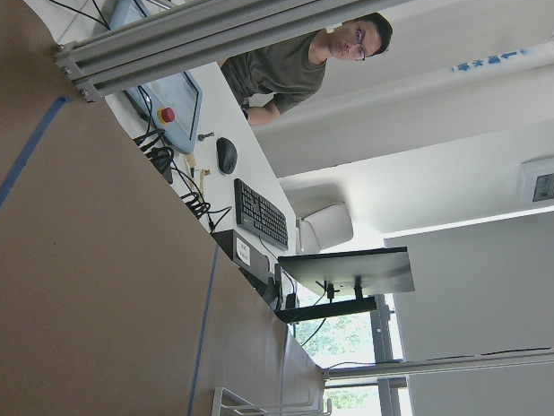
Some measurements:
### Depth comparison between the spot at x=64, y=17 and the spot at x=173, y=19: which is farther?
the spot at x=64, y=17

### Is the camera closer to the spot at x=472, y=103 than to the spot at x=222, y=140? (Y/N)
N

### Quick check: how far is the spot at x=421, y=177 from the spot at x=64, y=17 in metres?
2.11 m

### Which object has the greater depth, the spot at x=262, y=252 or the spot at x=376, y=112?
the spot at x=376, y=112

